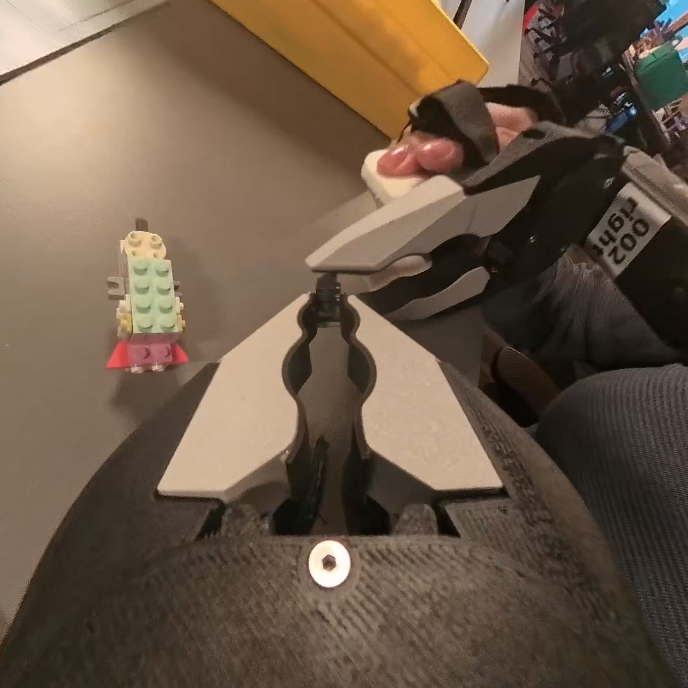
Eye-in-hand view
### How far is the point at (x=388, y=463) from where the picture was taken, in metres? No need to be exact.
0.07 metres

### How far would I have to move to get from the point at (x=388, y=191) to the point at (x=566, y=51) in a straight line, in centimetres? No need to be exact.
534 centimetres

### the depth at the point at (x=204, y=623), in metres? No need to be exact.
0.05 metres

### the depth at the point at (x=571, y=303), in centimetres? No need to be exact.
38 centimetres

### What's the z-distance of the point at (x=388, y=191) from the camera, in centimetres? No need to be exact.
14 centimetres

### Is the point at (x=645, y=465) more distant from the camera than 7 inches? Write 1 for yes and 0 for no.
1

